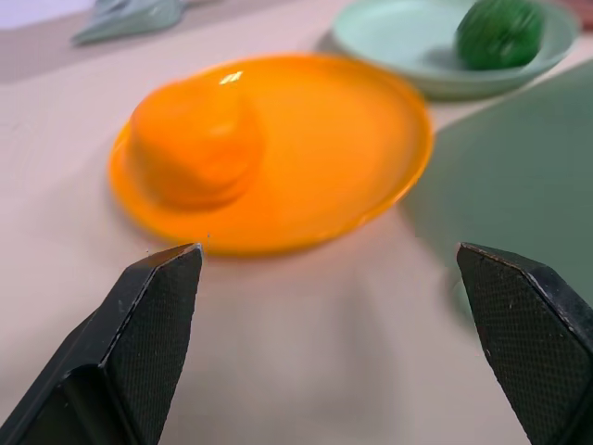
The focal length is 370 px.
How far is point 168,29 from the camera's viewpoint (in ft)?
1.391

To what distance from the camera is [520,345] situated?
7.3cm

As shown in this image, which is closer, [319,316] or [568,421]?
[568,421]

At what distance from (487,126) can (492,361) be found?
0.665 feet

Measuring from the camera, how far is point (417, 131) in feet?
0.745

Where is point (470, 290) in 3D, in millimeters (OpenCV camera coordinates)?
(45, 17, 95)

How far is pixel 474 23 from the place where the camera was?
0.268m

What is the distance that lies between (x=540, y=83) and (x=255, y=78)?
219 mm

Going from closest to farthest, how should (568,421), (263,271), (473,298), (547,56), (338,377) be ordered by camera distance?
(568,421), (473,298), (338,377), (263,271), (547,56)

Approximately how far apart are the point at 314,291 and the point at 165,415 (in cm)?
10.2

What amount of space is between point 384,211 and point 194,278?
0.374 feet

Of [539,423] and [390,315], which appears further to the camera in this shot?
[390,315]

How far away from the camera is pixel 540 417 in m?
0.068

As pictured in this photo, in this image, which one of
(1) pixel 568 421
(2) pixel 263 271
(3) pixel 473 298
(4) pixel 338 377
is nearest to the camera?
(1) pixel 568 421

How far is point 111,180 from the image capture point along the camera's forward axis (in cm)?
21.5

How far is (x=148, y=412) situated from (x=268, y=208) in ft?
0.467

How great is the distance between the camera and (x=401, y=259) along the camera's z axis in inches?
6.97

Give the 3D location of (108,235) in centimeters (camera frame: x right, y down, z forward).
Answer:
(-10.5, 0.6, 20.3)

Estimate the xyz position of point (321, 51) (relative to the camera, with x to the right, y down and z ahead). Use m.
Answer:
(0.024, -0.162, 0.341)

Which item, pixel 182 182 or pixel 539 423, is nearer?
pixel 539 423

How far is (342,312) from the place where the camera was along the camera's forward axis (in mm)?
160

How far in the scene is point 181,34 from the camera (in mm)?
409

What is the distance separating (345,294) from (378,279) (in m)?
0.018
